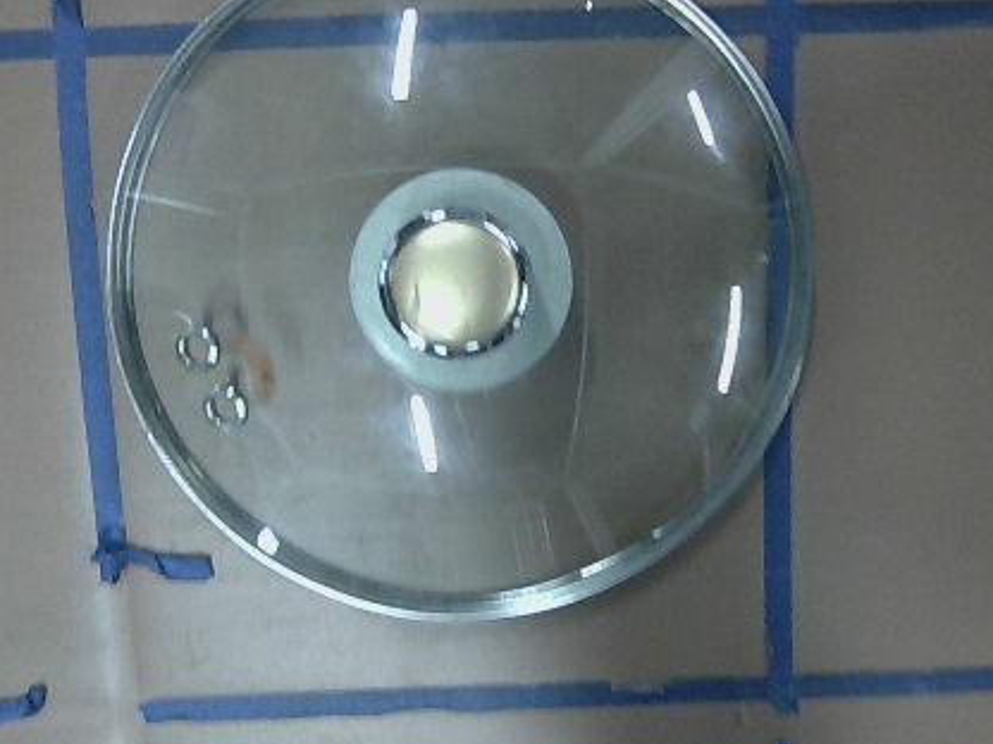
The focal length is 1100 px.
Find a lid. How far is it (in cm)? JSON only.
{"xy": [459, 261], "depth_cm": 32.1}
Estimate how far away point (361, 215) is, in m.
0.380
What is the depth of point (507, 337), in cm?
32.8
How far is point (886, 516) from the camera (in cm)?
39.7
